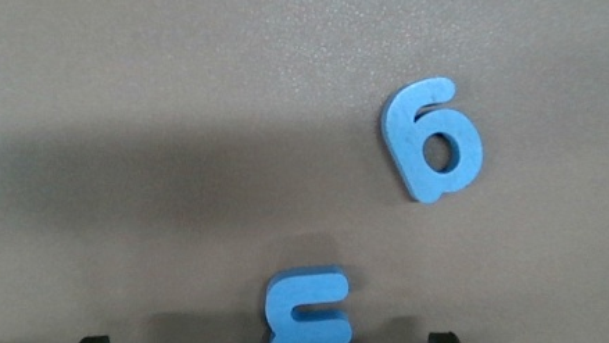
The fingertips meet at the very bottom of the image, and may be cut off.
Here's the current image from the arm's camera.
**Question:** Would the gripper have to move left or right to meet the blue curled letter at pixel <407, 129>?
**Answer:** right

